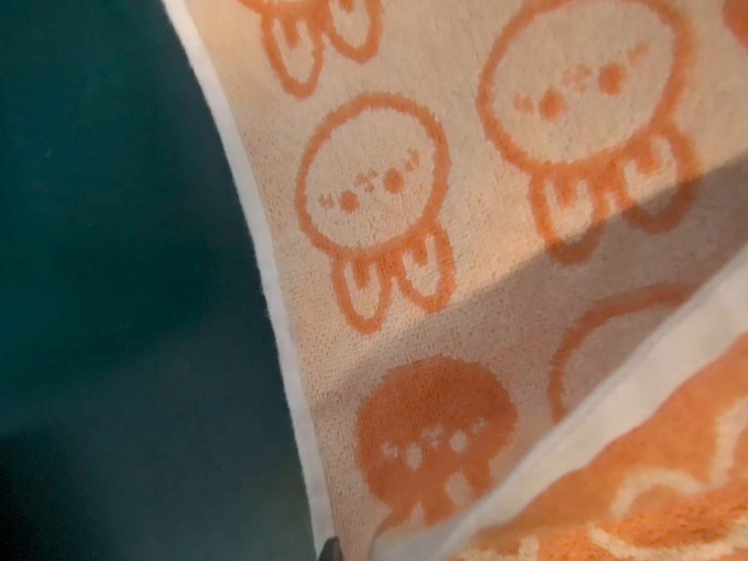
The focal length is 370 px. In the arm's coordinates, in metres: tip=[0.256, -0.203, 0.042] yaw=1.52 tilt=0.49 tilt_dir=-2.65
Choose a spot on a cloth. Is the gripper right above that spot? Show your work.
Cloth: pixel (521, 157)
Going straight down, the gripper lands at: (376, 503)
Offset right in the picture ≈ 0.041 m
Offset up in the picture ≈ 0.095 m
Picture right, in the arm's axes = (cos(yaw), sin(yaw)) = (cos(1.52), sin(1.52)) = (0.051, 0.999)
Picture up, in the arm's axes = (-sin(yaw), cos(yaw)) = (-0.999, 0.051)
Move = offset right × picture right + offset up × picture up = 0.041 × (0.051, 0.999) + 0.095 × (-0.999, 0.051) = (-0.093, 0.046) m
New position = tip + move = (0.256, -0.203) + (-0.093, 0.046) = (0.163, -0.157) m
Distance to move = √((-0.093)² + 0.046²) = 0.104 m
Lined up (within 0.02 m)? 0.104 ≥ 0.02, so no
